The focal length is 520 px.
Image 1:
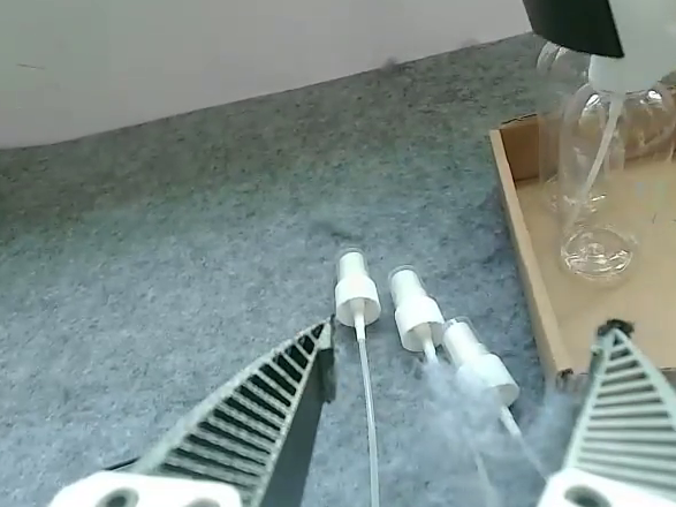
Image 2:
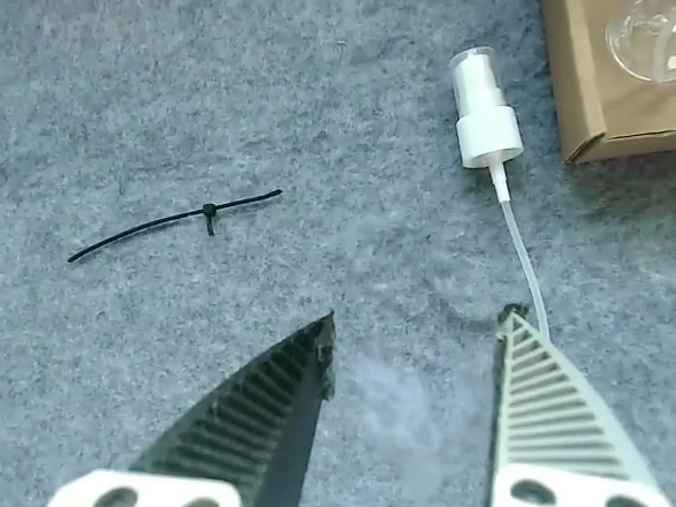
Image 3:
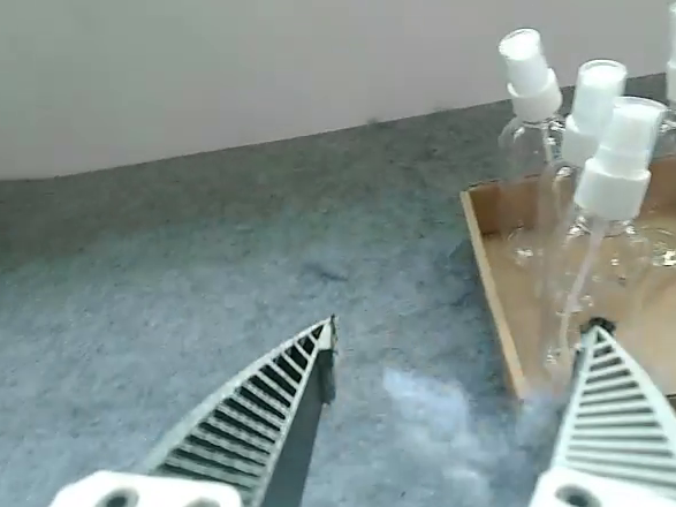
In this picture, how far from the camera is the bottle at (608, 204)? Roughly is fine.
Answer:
19 centimetres
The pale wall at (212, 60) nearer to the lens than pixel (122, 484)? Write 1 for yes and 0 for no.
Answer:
0
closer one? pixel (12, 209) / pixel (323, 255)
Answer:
pixel (323, 255)
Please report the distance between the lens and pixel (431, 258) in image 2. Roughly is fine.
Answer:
21 centimetres
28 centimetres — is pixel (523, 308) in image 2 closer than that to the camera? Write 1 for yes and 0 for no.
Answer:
1
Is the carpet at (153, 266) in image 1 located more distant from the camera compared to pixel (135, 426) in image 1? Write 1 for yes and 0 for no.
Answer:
1
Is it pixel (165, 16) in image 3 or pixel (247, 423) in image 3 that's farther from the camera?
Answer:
pixel (165, 16) in image 3
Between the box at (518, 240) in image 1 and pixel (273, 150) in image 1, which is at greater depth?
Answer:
pixel (273, 150) in image 1
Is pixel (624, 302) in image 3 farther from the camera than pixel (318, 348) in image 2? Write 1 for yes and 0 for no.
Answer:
1
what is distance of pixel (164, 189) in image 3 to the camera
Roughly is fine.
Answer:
48 centimetres
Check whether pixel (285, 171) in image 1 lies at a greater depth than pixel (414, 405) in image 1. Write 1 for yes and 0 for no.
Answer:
1
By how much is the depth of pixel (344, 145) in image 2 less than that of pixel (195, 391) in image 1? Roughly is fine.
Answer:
5 centimetres
